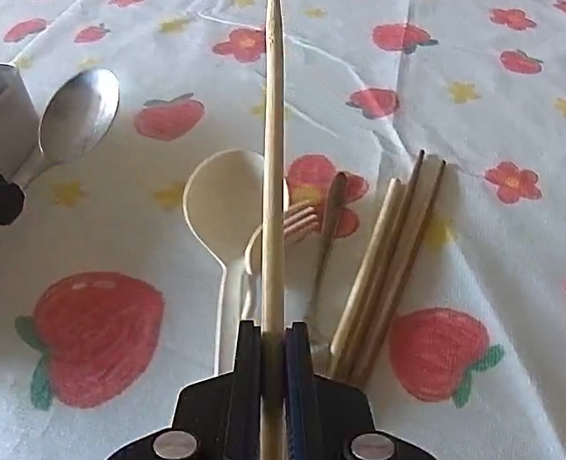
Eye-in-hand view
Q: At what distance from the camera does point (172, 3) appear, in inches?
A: Approximately 19.5 in.
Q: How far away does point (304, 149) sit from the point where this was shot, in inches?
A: Approximately 13.2 in.
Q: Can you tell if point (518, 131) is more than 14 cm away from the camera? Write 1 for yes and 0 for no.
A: 1
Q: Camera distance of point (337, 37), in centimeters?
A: Approximately 42.4 cm.
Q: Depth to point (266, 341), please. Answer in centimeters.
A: Approximately 12.2 cm.
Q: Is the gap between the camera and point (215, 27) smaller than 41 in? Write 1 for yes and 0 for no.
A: 1
